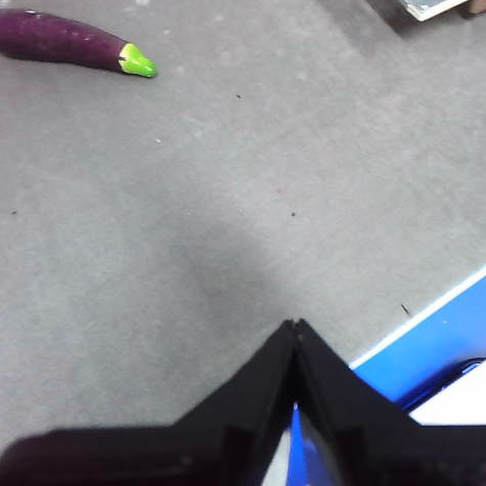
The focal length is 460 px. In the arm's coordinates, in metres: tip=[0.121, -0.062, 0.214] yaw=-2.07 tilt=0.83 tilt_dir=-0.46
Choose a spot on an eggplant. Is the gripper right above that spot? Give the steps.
Eggplant: at (21, 33)
Going straight down, the gripper lands at: (309, 429)
Error right in the image ≈ -0.255 m
Error up in the image ≈ 0.332 m
Image right, in the arm's axes = (cos(yaw), sin(yaw)) = (cos(-2.07), sin(-2.07)) = (-0.479, -0.878)
Image up, in the arm's axes = (-sin(yaw), cos(yaw)) = (0.878, -0.479)
Move = error right · image right + error up · image up = -0.255 · (-0.479, -0.878) + 0.332 · (0.878, -0.479) = (0.414, 0.065) m
Target = tip + move = (0.121, -0.062) + (0.414, 0.065) = (0.535, 0.003) m
Distance to move = √(0.414² + 0.065²) = 0.419 m
Lined up (within 0.02 m)? 0.419 ≥ 0.02, so no
